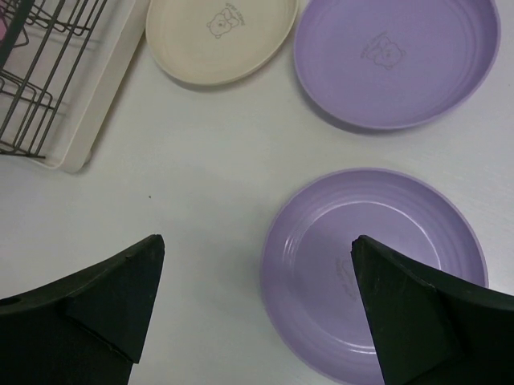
Relative to the gripper, how far over to the left or right is the lilac plate at (386, 64) (millimeters)?
My estimate is 139 millimeters to the right.

